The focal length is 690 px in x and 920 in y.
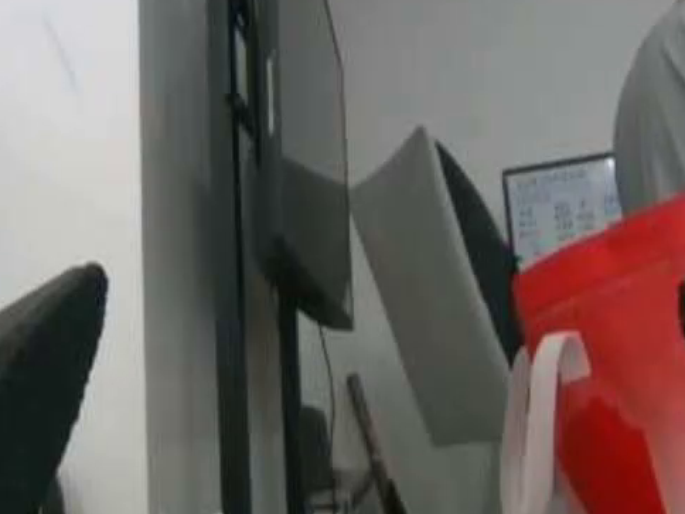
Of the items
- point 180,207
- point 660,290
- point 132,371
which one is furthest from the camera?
point 180,207

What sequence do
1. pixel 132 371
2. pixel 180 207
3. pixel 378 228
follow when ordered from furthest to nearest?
1. pixel 378 228
2. pixel 180 207
3. pixel 132 371

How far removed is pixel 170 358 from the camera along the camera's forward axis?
109.1 cm

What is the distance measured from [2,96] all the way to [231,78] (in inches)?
14.58

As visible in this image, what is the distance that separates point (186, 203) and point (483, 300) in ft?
3.29

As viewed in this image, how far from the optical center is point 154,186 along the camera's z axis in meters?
1.09

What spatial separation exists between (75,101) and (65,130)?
0.04m

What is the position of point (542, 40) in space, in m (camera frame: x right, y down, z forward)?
(1.021, -0.824, 3.497)

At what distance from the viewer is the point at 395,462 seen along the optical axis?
3.39 m

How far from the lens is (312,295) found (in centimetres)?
128.5

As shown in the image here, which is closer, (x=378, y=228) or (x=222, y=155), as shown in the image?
(x=222, y=155)

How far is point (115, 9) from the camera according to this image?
1.09 m

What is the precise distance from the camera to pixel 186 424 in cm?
113.0

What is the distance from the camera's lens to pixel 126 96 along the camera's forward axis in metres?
1.07

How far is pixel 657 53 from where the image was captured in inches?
45.42

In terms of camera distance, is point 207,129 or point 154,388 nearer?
point 154,388

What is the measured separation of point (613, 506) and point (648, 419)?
42mm

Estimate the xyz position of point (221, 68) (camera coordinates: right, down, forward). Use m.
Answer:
(-0.208, -0.245, 1.193)

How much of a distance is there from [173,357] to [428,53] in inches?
108.71

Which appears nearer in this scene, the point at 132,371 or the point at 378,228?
the point at 132,371

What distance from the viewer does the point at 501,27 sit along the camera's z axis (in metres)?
3.55

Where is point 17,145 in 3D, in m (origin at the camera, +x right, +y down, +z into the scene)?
(-0.515, -0.133, 1.082)

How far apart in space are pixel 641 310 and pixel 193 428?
922 mm
